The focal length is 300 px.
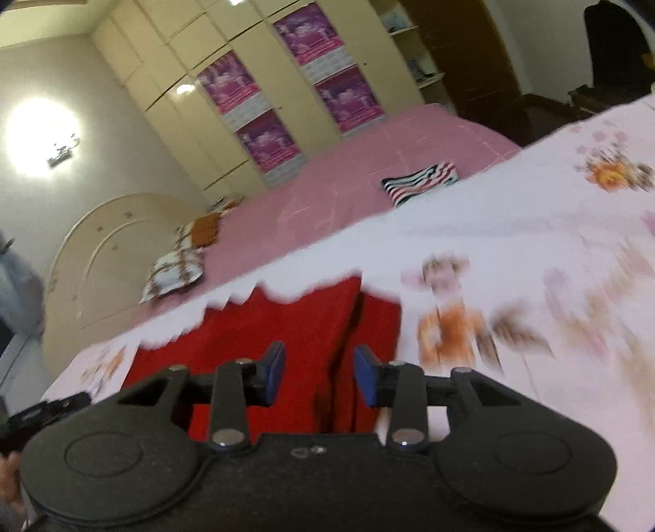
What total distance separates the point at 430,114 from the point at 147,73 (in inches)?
88.30

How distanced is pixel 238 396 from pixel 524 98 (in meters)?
3.53

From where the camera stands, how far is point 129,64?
1.72 metres

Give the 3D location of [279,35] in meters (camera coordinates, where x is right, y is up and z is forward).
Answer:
(-0.313, 1.829, 1.724)

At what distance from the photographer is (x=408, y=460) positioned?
5.3cm

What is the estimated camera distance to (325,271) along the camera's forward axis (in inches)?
13.45

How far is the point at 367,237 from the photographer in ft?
1.13

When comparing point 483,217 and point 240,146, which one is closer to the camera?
point 483,217

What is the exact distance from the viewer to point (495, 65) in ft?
6.72

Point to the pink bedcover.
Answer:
(348, 192)

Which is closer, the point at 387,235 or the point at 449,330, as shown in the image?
the point at 449,330

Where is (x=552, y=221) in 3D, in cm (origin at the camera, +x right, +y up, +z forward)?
(19.5, 5.1, 20.2)

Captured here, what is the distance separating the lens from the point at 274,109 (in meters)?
2.11

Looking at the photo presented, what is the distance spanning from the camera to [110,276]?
142.7 cm

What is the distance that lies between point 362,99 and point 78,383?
2.42m

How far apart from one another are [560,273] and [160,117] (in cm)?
282.7

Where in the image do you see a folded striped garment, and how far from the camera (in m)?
[420, 182], 0.850 m

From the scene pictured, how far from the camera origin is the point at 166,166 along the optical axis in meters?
2.19

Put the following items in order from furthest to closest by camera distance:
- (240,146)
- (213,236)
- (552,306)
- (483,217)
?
(240,146) → (213,236) → (483,217) → (552,306)
